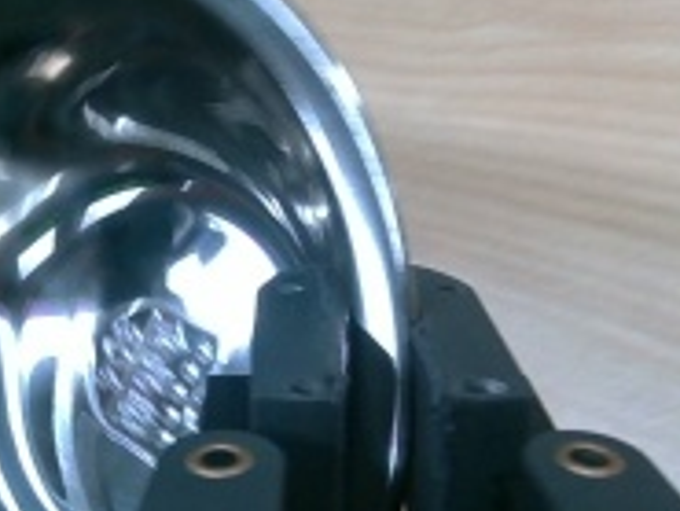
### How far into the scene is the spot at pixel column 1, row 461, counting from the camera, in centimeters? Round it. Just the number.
17

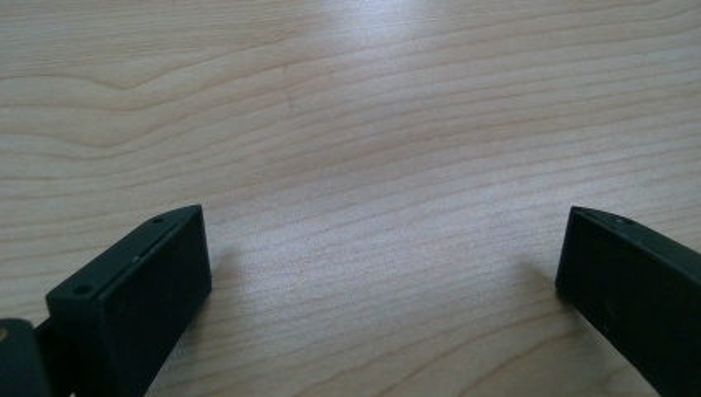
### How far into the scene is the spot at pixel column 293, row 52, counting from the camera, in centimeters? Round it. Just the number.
14

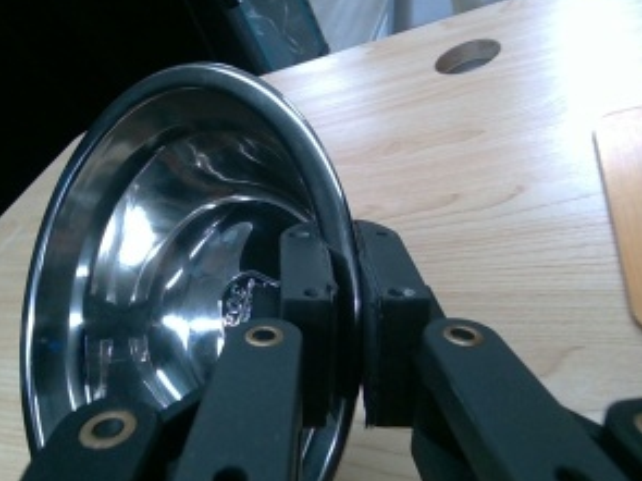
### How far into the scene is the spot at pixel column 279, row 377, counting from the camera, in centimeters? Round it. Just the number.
6

